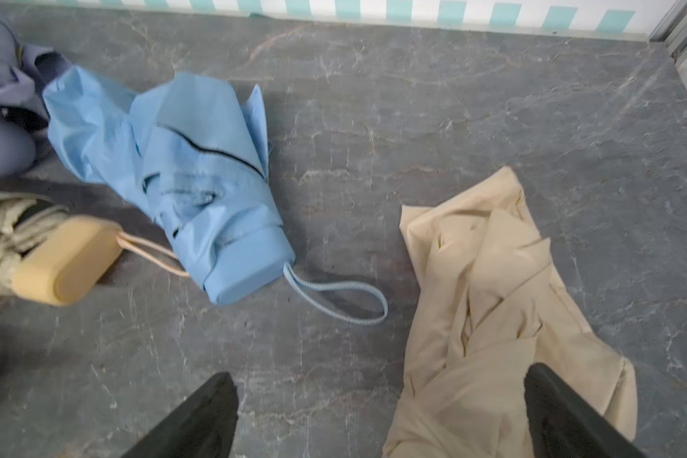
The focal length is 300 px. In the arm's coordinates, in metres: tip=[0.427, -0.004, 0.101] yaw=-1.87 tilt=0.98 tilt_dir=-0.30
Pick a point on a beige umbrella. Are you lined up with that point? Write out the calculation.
Beige umbrella: pixel (500, 319)
Where the gripper would land if lowered straight down: (375, 402)
Offset right in the image: about 0.058 m
Offset up in the image: about 0.032 m
Image right, in the arm's axes = (cos(yaw), sin(yaw)) = (cos(-1.87), sin(-1.87)) = (-0.295, -0.956)
Image up, in the arm's axes = (-sin(yaw), cos(yaw)) = (0.956, -0.295)
Move = offset right * image right + offset up * image up = 0.058 * (-0.295, -0.956) + 0.032 * (0.956, -0.295) = (0.013, -0.065) m
New position = tip + move = (0.427, -0.004) + (0.013, -0.065) = (0.440, -0.069) m
Distance to move = sqrt(0.013^2 + (-0.065)^2) = 0.066 m
Lined up (within 0.02 m)? 0.066 >= 0.02, so no
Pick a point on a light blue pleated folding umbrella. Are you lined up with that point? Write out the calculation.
Light blue pleated folding umbrella: pixel (171, 144)
Where the gripper would land if lowered straight down: (375, 402)
Offset right in the image: about -0.124 m
Offset up in the image: about 0.126 m
Image right, in the arm's axes = (cos(yaw), sin(yaw)) = (cos(-1.87), sin(-1.87)) = (-0.295, -0.956)
Image up, in the arm's axes = (-sin(yaw), cos(yaw)) = (0.956, -0.295)
Move = offset right * image right + offset up * image up = -0.124 * (-0.295, -0.956) + 0.126 * (0.956, -0.295) = (0.157, 0.081) m
New position = tip + move = (0.427, -0.004) + (0.157, 0.081) = (0.584, 0.077) m
Distance to move = sqrt(0.157^2 + 0.081^2) = 0.177 m
Lined up (within 0.02 m)? 0.177 >= 0.02, so no
